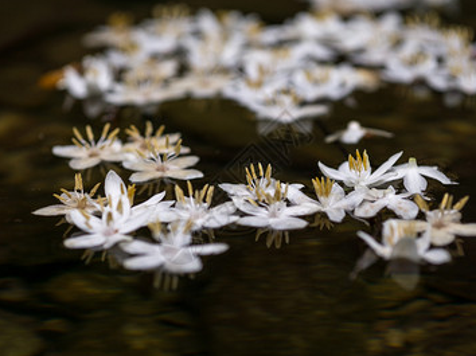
measured depth of the white petal seen at (472, 229): 15 inches
line length the white petal seen at (472, 229) to the flower petal seen at (85, 241): 5 inches
viewer distance to the flower cluster seen at (244, 207): 15 inches
sensor-to-floating white flower seen at (170, 251) distance: 14 inches
viewer distance to the flower petal seen at (85, 241): 14 inches
the spot at pixel (164, 258) depth estimate: 14 inches
range the spot at pixel (164, 258) to the spot at pixel (404, 266): 3 inches
